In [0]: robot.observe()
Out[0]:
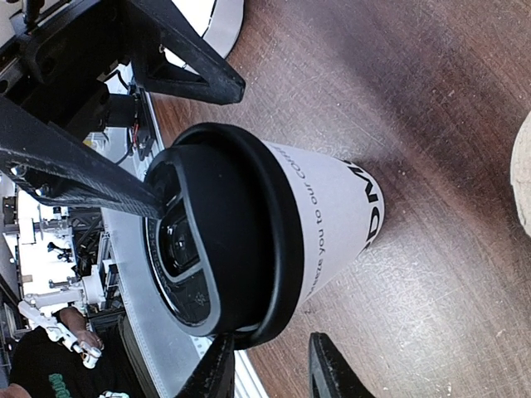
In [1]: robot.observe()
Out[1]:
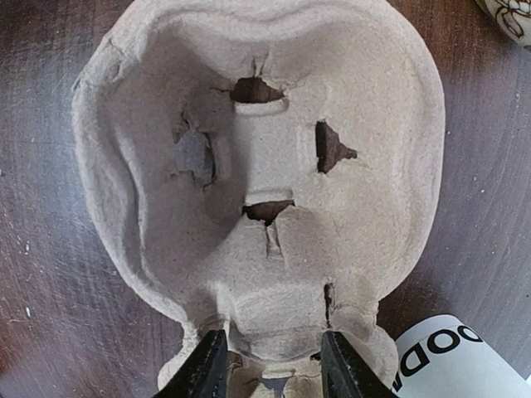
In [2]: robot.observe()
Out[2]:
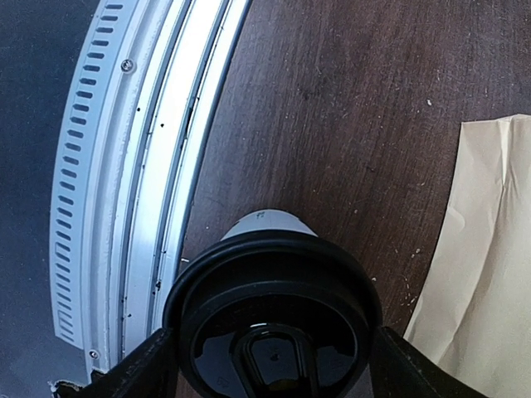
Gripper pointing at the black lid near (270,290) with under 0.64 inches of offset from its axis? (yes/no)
No
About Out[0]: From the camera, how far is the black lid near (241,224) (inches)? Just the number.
3.0
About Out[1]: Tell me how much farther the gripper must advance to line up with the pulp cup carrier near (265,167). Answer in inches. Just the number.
1.8
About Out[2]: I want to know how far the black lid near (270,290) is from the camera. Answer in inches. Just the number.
3.2
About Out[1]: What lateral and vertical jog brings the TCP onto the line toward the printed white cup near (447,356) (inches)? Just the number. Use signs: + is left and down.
(-3.6, 1.3)
